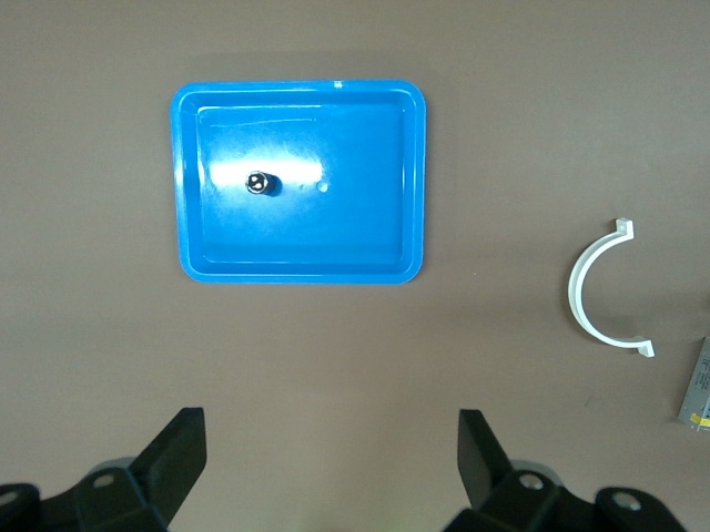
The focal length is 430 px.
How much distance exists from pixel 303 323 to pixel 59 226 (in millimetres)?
380

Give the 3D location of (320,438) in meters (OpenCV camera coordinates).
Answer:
(-0.059, 0.257, 0.657)

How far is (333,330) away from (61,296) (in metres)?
0.408

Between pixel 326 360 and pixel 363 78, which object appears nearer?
pixel 363 78

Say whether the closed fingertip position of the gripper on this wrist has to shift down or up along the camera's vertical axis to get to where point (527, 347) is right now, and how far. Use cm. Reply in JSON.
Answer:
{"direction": "down", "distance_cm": 4.9}

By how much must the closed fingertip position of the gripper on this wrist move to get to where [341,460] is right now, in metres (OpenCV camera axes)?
(-0.017, 0.231, 0.498)

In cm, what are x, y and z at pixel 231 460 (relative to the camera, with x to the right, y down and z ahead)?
(-19.9, 29.7, 67.0)

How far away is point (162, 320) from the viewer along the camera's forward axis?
0.635 meters

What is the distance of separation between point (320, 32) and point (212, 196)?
263mm

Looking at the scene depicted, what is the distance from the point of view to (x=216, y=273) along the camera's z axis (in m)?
0.596

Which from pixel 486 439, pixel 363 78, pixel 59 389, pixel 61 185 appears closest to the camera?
pixel 486 439

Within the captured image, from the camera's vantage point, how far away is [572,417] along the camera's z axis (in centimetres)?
63.8

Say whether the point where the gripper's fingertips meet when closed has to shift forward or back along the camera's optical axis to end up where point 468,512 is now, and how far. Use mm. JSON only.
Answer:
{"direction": "back", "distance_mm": 77}

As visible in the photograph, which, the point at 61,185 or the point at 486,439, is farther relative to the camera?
the point at 61,185

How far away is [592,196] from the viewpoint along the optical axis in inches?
22.95

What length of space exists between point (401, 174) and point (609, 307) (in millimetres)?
352

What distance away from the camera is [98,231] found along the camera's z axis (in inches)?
24.23

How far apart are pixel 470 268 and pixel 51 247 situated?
607 mm

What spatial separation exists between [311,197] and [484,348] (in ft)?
1.081

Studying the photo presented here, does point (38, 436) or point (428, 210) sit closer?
point (428, 210)

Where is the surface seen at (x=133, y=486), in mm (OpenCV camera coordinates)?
(-55, 52, 103)

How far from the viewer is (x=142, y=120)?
1.928 feet

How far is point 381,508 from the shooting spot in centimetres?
67.4

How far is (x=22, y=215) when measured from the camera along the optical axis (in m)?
0.615

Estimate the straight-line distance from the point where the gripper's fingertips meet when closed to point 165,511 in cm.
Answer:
6.1

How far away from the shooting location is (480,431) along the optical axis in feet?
0.431

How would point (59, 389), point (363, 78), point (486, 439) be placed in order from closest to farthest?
point (486, 439), point (363, 78), point (59, 389)
